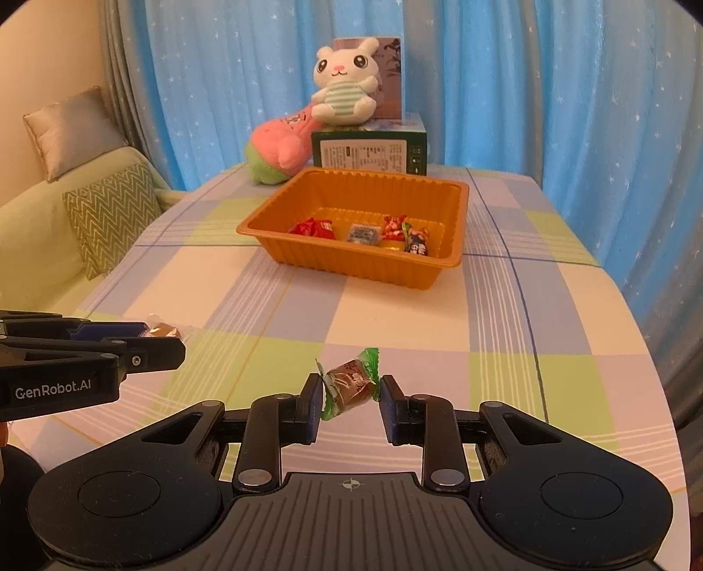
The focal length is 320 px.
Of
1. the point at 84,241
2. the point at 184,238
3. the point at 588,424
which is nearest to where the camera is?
the point at 588,424

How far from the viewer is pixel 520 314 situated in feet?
1.12

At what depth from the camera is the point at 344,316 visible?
0.36 m

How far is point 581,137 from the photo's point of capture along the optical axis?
0.61 metres

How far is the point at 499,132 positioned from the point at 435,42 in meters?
0.29

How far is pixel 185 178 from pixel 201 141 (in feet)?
0.77

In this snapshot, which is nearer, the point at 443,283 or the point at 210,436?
the point at 210,436

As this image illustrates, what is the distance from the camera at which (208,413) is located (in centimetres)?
8.2

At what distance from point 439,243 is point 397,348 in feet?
0.64

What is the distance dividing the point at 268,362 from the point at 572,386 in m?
0.30

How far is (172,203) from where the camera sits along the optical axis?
47.97 inches

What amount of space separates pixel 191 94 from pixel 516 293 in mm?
1328

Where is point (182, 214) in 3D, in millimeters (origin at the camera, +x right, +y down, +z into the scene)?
(-346, -184, 598)

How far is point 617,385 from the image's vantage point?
0.825 feet

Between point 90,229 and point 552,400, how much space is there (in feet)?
4.59

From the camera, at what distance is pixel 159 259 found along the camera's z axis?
476 mm

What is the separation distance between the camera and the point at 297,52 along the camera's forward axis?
0.75m

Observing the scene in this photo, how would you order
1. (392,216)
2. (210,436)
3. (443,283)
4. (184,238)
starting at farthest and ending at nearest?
1. (184,238)
2. (392,216)
3. (443,283)
4. (210,436)

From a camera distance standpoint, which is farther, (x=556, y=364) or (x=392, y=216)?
(x=392, y=216)

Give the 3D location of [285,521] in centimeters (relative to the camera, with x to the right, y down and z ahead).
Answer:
(-1.1, 3.6, 4.5)

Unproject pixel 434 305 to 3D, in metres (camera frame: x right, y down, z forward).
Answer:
(0.094, 0.002, 0.363)

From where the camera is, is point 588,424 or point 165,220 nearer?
point 588,424

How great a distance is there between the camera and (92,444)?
234 mm
